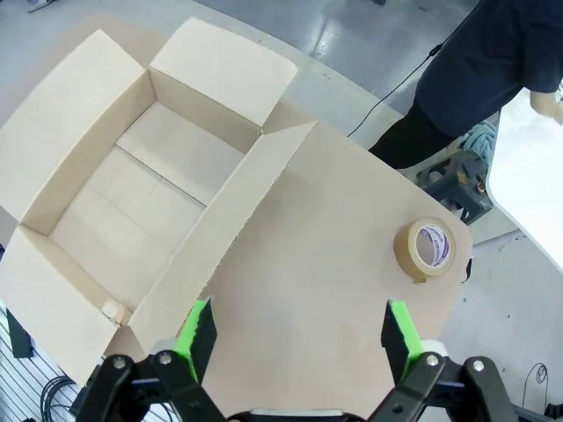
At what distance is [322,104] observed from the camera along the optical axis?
1.695 m

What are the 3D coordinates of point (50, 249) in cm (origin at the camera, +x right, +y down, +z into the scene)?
(-38.0, 5.1, 41.7)

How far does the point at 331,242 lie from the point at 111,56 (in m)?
0.513

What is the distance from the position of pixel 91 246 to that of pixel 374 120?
163.7 centimetres

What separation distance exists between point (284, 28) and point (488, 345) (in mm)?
2400

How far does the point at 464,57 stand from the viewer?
669 millimetres

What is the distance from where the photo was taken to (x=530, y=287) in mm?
1614

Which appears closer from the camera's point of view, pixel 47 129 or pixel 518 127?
pixel 47 129

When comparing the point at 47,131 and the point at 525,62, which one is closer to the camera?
the point at 47,131

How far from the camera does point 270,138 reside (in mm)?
442

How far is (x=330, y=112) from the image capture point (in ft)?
5.528

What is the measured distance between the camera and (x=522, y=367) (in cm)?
145.5

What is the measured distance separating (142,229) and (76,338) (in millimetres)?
219

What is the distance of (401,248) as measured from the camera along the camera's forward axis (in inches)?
21.23

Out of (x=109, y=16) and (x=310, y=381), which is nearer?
(x=310, y=381)

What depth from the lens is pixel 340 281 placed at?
0.531m

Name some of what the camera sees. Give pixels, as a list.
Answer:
- tape roll (424, 249)

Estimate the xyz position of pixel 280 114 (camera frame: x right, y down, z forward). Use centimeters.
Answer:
(-0.3, -20.8, 60.8)
